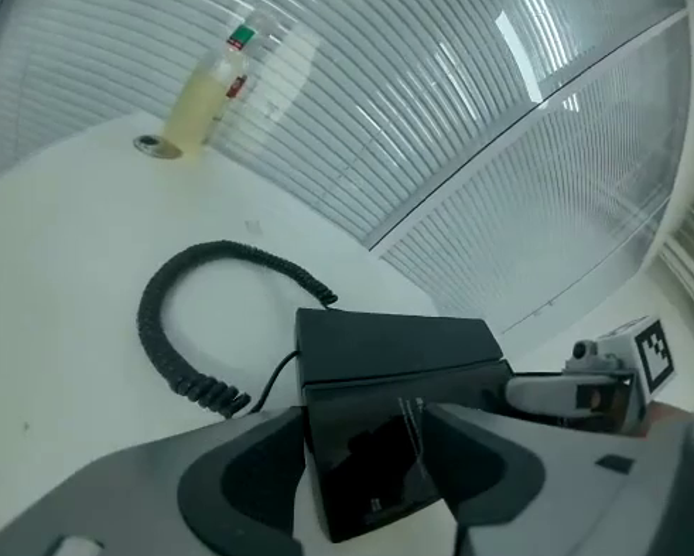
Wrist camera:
Depth of the point at <433, 377> from the viewer? Answer: ~10.4 cm
Quick one: depth of the point at <462, 183>? Answer: ~40.6 cm
Between the point at <481, 211> and the point at <269, 262>, which is nearer the lens? Answer: the point at <269, 262>
Report the point-to-point distance between the point at <518, 252> and the point at <481, 211>. Answer: ~28.6 cm
Distance of the point at <269, 262> relative to the point at <267, 163>? Answer: ~26.2 cm
Find the distance between the point at <416, 177> and the camera. Answer: ~43.7 cm
Kindly provide the distance between the point at <462, 183> and the point at <433, 377>. Answer: ~44.4 cm
